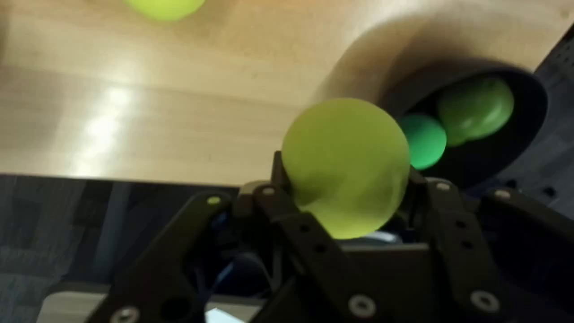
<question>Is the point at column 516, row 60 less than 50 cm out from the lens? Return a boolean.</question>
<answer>true</answer>
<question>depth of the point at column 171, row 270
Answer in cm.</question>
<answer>Roughly 8.4 cm.</answer>
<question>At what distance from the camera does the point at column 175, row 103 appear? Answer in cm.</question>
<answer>I'd say 29.4 cm.</answer>
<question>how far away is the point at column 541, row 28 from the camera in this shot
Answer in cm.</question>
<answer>It's 30.4 cm away.</answer>
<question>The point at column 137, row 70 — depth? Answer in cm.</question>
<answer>It's roughly 27.0 cm from the lens.</answer>
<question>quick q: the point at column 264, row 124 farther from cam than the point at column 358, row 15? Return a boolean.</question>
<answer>true</answer>
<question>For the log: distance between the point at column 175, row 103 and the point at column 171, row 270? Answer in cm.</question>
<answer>About 23.6 cm.</answer>
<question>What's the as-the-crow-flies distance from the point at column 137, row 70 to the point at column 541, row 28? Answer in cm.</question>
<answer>Around 36.1 cm, point to point.</answer>
